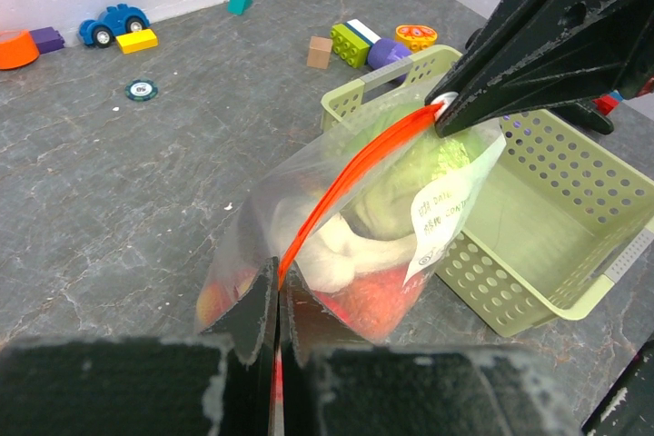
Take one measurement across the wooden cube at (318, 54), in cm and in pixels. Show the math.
Actual size ≈ 4.1 cm
Edge pixels: (316, 67), (322, 37)
Size in the image = √((322 - 316)² + (67 - 37)²) = 31 px
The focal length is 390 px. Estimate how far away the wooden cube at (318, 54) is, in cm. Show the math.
Depth = focal length × actual size / size in the image = 390 × 4.1 / 31 = 51.6 cm
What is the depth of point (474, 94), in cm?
18.6
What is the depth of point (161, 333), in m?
0.34
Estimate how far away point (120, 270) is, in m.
0.36
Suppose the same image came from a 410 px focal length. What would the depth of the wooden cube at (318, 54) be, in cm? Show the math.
Depth = focal length × actual size / size in the image = 410 × 4.1 / 31 = 54.2 cm
